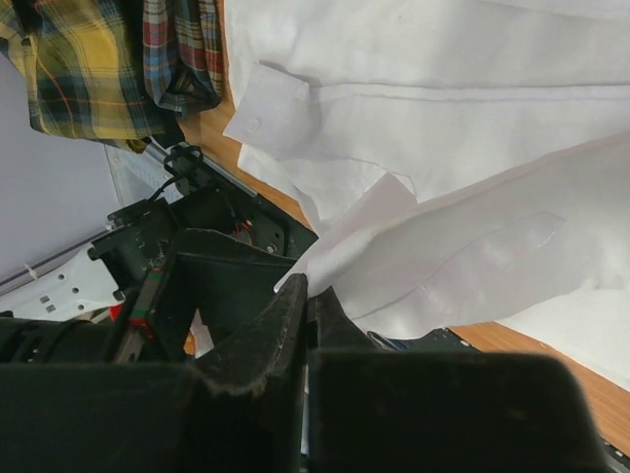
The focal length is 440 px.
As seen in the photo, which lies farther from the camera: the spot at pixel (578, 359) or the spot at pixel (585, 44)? The spot at pixel (578, 359)
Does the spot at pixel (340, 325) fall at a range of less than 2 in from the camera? No
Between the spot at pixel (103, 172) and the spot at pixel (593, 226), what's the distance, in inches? 28.3 in
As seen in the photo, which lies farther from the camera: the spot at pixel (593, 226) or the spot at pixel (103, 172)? The spot at pixel (103, 172)
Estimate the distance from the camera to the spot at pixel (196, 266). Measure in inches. 9.2 in
